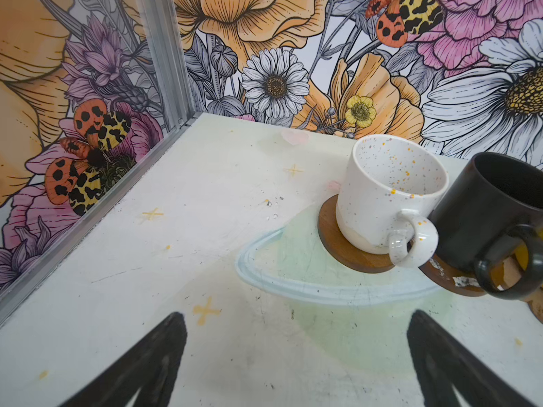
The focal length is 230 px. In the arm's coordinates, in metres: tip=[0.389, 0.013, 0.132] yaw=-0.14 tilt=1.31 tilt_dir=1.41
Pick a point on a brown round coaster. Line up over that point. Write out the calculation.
Brown round coaster: pixel (368, 263)
Where the gripper would land: (279, 393)
Error right in the image ≈ 0.089 m
Error up in the image ≈ 0.101 m
Image right, in the arm's axes = (cos(yaw), sin(yaw)) = (cos(-0.14), sin(-0.14)) = (0.990, -0.140)
Image up, in the arm's axes = (-sin(yaw), cos(yaw)) = (0.140, 0.990)
Move = error right × image right + error up × image up = 0.089 × (0.990, -0.140) + 0.101 × (0.140, 0.990) = (0.102, 0.088) m
New position = tip + move = (0.389, 0.013) + (0.102, 0.088) = (0.491, 0.101) m
Distance to move = √(0.102² + 0.088²) = 0.135 m
Lined up before the move (within 0.02 m)? 0.135 ≥ 0.02, so no
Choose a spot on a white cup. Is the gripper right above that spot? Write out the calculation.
White cup: pixel (386, 223)
Where the gripper would land: (279, 393)
Error right in the image ≈ 0.085 m
Error up in the image ≈ 0.100 m
Image right, in the arm's axes = (cos(yaw), sin(yaw)) = (cos(-0.14), sin(-0.14)) = (0.990, -0.140)
Image up, in the arm's axes = (-sin(yaw), cos(yaw)) = (0.140, 0.990)
Move = error right × image right + error up × image up = 0.085 × (0.990, -0.140) + 0.100 × (0.140, 0.990) = (0.098, 0.087) m
New position = tip + move = (0.389, 0.013) + (0.098, 0.087) = (0.487, 0.100) m
Distance to move = √(0.098² + 0.087²) = 0.131 m
Lined up (within 0.02 m)? 0.131 ≥ 0.02, so no
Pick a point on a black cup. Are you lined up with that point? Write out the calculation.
Black cup: pixel (502, 200)
Where the gripper would land: (279, 393)
Error right in the image ≈ 0.179 m
Error up in the image ≈ 0.106 m
Image right, in the arm's axes = (cos(yaw), sin(yaw)) = (cos(-0.14), sin(-0.14)) = (0.990, -0.140)
Image up, in the arm's axes = (-sin(yaw), cos(yaw)) = (0.140, 0.990)
Move = error right × image right + error up × image up = 0.179 × (0.990, -0.140) + 0.106 × (0.140, 0.990) = (0.192, 0.080) m
New position = tip + move = (0.389, 0.013) + (0.192, 0.080) = (0.581, 0.093) m
Distance to move = √(0.192² + 0.080²) = 0.208 m
Lined up (within 0.02 m)? 0.208 ≥ 0.02, so no
